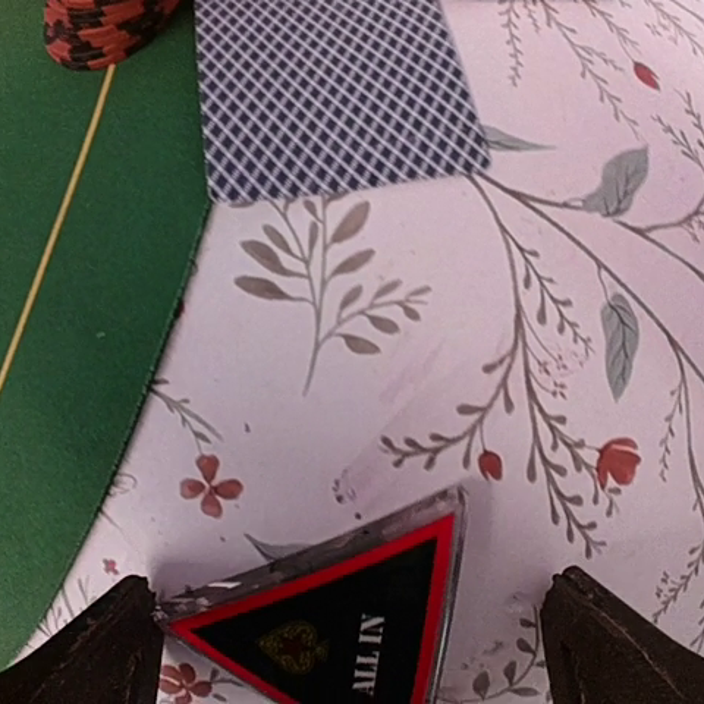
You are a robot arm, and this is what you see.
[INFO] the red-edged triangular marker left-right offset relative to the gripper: Left: 0.3 cm.
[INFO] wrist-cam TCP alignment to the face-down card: Left: 0.3 cm, then up: 9.5 cm.
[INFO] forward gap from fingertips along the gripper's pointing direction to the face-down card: 5.8 cm.
